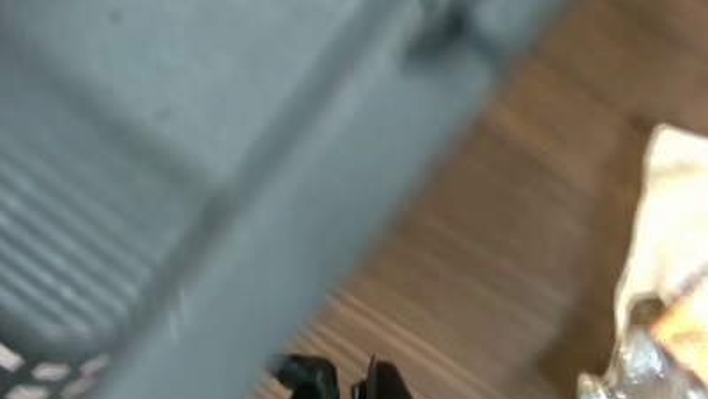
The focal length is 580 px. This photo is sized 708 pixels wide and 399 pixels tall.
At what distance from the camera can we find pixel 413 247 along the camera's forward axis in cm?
35.9

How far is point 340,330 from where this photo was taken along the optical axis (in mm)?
364

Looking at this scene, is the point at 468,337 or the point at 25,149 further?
the point at 468,337

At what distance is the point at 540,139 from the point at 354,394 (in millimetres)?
198

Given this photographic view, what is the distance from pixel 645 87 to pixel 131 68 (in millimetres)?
306

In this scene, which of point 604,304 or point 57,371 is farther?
point 604,304

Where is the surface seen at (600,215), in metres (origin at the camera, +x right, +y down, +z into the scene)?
(0.155, 0.010, 0.358)

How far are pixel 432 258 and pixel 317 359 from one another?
96 millimetres

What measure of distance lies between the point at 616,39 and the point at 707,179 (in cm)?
10.0

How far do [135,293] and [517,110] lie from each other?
25.4cm

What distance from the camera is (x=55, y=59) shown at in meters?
0.32

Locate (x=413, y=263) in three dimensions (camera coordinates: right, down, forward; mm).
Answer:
(37, 40, 360)

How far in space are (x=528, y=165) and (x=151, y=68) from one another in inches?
9.05

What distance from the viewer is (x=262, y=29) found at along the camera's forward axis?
0.32 metres

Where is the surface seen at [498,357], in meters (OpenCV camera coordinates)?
(0.092, 0.100, 0.366)

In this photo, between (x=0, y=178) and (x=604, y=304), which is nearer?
(x=0, y=178)

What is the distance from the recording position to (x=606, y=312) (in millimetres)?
364

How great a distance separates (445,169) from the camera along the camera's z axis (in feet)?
1.16

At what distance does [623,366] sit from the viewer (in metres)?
0.35

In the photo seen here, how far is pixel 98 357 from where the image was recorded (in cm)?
33.8

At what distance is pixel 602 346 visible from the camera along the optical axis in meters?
0.37
